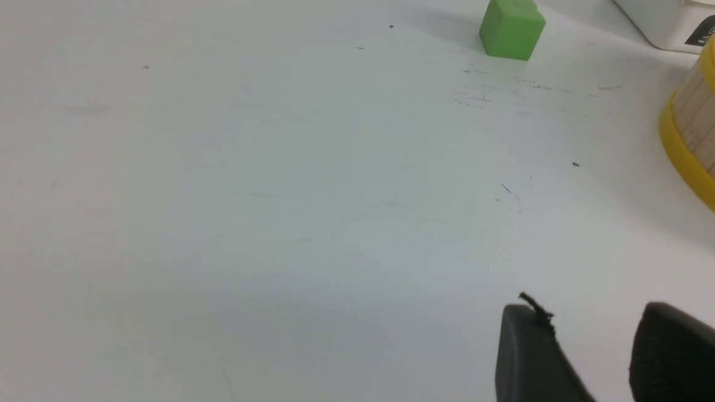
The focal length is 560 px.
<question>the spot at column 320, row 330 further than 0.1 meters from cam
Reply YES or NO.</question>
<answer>YES</answer>
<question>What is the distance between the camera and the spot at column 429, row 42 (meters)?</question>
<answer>Approximately 0.449 meters</answer>
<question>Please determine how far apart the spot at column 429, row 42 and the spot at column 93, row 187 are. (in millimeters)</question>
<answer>Approximately 282 millimeters</answer>
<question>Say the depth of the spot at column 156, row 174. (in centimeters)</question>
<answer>Approximately 29.1 centimeters</answer>
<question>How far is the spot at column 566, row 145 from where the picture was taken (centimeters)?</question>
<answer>Approximately 37.8 centimeters</answer>
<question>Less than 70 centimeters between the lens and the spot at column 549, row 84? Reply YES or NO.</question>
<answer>YES</answer>
